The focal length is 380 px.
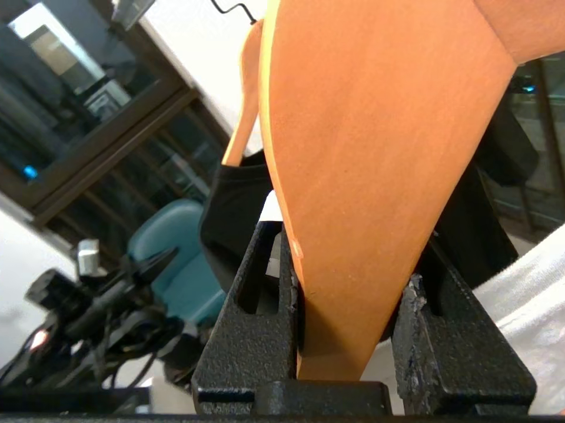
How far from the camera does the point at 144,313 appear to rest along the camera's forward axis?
0.64 m

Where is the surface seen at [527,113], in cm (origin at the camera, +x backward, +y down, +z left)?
(-80.2, -21.8, -54.1)

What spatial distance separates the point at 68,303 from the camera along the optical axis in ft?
1.95

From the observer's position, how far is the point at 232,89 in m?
1.45

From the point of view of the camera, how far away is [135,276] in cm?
61.8

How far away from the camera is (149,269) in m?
0.63

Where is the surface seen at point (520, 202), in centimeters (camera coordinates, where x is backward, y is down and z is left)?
(-105.2, -2.5, -68.8)

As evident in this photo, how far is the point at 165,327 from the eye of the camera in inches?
26.46

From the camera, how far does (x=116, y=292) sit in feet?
2.00

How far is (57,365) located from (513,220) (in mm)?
1197

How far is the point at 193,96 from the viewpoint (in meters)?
1.65

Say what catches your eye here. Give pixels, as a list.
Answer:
- hanger (375, 146)
- teal chair (179, 261)
